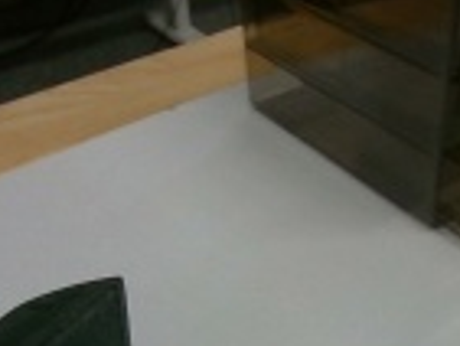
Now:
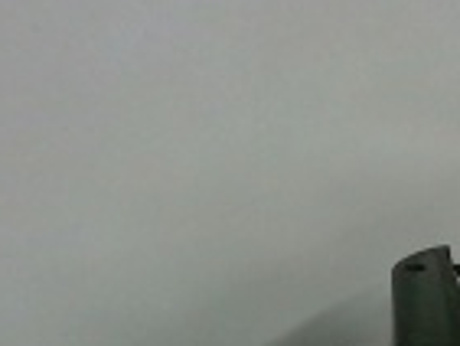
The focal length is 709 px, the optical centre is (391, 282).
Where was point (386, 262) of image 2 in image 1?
out of view
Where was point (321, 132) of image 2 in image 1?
out of view
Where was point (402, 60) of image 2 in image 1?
out of view
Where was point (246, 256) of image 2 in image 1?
out of view
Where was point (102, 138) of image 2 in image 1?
out of view
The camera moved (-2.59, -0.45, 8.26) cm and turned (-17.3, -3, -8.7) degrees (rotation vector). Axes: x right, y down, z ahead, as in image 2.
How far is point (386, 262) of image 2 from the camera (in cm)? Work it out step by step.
Match in image 1: out of view, so can't triangulate
Depth ~ 13.5 cm
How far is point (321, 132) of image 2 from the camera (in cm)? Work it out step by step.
Match in image 1: out of view, so can't triangulate
Depth ~ 14.9 cm
